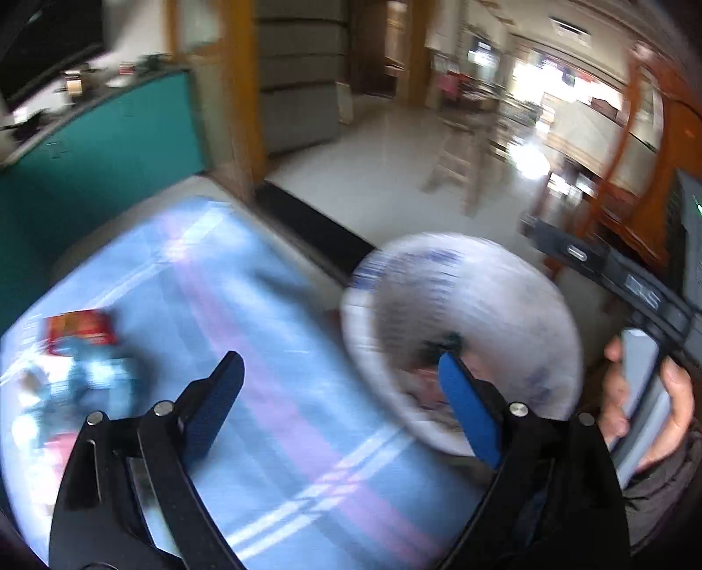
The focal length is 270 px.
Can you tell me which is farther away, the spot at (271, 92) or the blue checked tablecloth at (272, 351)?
the spot at (271, 92)
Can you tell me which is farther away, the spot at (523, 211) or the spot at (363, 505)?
the spot at (523, 211)
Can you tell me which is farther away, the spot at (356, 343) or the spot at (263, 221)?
the spot at (263, 221)
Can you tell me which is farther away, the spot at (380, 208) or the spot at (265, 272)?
the spot at (380, 208)
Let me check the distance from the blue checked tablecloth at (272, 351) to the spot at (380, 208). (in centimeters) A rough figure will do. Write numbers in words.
one hundred fifteen centimetres
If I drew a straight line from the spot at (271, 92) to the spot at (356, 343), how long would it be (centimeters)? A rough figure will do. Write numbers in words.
one hundred seventy centimetres
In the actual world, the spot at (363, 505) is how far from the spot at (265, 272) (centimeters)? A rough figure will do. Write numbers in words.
twenty-three centimetres
